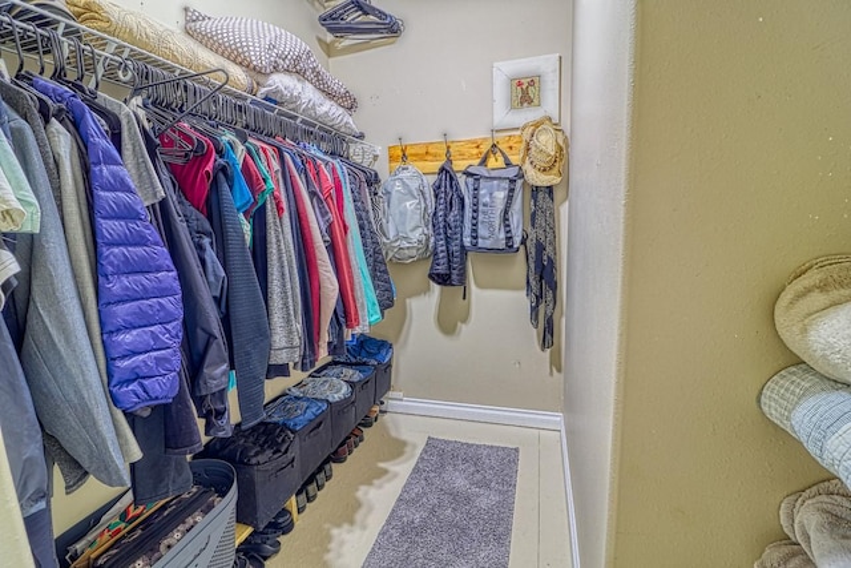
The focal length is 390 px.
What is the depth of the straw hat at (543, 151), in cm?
212.1
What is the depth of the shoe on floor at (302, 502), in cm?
173.9
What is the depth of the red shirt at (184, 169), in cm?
110.4
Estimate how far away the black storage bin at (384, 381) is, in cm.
238.5
